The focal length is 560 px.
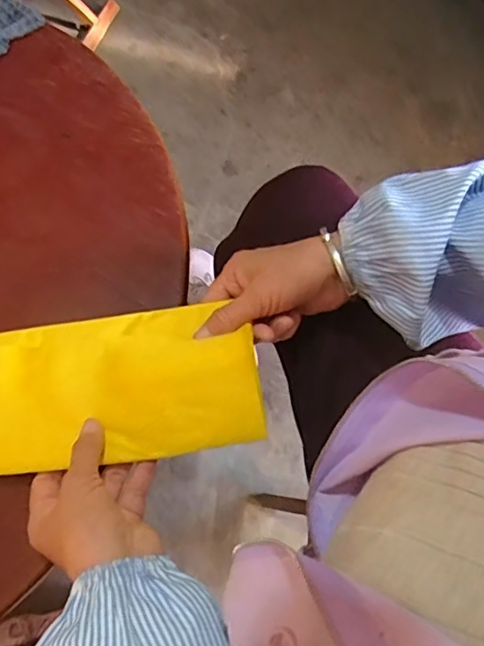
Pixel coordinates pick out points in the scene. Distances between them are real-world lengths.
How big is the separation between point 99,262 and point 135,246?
0.036 meters

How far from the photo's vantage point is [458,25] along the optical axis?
1327 mm

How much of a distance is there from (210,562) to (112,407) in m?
0.535

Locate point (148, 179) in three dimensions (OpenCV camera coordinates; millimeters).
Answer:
(-91, -138, 532)

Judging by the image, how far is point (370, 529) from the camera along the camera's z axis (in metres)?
0.255

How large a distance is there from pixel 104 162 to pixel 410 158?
898 mm

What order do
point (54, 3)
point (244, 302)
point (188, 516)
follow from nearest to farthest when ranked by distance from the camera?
point (244, 302) → point (188, 516) → point (54, 3)

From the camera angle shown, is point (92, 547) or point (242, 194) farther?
point (242, 194)

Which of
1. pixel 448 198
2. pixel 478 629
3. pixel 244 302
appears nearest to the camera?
pixel 478 629

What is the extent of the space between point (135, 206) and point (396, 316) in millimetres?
270

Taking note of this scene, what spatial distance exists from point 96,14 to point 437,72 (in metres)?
0.803

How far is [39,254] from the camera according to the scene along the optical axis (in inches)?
20.35

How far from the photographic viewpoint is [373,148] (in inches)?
48.14

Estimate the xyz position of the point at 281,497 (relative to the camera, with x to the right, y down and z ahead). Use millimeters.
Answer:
(60, 272, 874)

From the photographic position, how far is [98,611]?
0.298 m

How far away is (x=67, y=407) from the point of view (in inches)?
16.70

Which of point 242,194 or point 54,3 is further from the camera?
point 54,3

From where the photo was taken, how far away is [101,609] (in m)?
0.299

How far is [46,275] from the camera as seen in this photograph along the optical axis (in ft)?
1.680

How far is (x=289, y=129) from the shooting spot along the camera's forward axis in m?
1.202

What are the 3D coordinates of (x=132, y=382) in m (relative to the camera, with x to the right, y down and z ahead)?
(-0.085, 0.045, 0.423)

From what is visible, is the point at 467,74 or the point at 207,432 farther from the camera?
the point at 467,74
